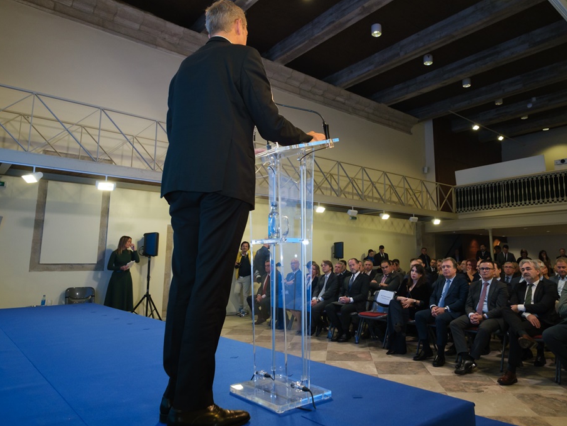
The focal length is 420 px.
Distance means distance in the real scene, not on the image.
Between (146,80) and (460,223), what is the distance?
351 inches

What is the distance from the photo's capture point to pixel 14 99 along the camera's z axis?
22.1 ft

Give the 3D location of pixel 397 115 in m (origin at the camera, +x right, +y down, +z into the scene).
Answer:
(3.33, -2.83, 11.74)

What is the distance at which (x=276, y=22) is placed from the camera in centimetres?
820

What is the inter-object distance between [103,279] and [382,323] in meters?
4.71

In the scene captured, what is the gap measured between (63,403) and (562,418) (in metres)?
3.00

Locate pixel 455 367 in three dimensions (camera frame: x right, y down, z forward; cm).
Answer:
(177, 157, 417)

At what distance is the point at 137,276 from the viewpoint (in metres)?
7.77

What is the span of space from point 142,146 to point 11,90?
1997 mm

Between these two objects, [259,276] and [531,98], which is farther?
[531,98]

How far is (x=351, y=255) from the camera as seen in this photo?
10422mm

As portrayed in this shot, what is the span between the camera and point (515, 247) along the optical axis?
14.1 meters

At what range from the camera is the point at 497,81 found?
1013cm

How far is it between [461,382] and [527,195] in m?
8.70

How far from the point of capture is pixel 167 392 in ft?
4.44

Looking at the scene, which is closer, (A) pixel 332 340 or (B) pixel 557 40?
(A) pixel 332 340

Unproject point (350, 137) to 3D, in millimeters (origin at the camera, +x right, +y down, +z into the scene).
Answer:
(1756, -1975, 10697)

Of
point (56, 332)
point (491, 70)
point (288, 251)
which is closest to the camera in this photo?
point (288, 251)

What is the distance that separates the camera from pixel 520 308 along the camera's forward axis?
387 cm

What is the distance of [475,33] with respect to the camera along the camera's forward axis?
8.20 meters

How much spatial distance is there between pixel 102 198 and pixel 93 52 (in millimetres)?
2530

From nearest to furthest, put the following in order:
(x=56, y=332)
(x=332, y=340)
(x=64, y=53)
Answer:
(x=56, y=332), (x=332, y=340), (x=64, y=53)

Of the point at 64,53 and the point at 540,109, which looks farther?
the point at 540,109
